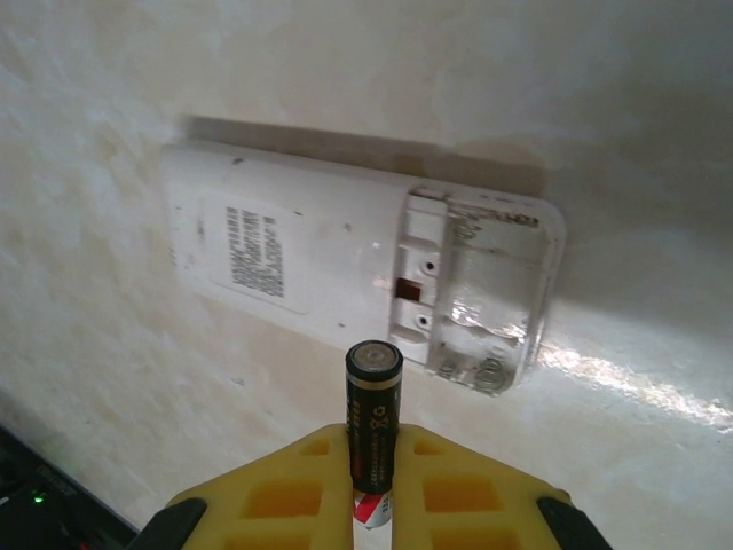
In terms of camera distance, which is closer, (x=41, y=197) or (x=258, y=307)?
(x=258, y=307)

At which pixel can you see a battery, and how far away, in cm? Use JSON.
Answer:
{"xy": [372, 418], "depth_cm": 7.9}

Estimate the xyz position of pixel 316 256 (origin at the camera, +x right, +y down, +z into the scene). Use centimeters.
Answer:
(-1.4, -0.7, 12.5)

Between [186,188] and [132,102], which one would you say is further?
[132,102]

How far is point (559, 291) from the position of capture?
0.373 feet

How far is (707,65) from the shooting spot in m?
0.085

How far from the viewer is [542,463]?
0.134m

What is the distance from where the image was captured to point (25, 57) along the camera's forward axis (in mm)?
187

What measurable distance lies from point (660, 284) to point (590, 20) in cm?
5.9

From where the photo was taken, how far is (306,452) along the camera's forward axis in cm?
7.9

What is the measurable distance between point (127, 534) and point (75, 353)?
0.486 feet

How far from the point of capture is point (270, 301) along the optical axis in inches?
5.54

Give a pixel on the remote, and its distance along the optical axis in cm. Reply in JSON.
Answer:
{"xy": [299, 245], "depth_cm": 12.6}

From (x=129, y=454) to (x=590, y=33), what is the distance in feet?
1.000

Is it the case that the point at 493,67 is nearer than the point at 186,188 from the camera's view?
Yes

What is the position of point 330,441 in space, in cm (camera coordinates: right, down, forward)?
(-0.7, 3.0, 8.2)

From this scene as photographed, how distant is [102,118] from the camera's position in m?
0.176

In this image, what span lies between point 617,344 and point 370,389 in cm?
7.1

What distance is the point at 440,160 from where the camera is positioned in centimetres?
11.7
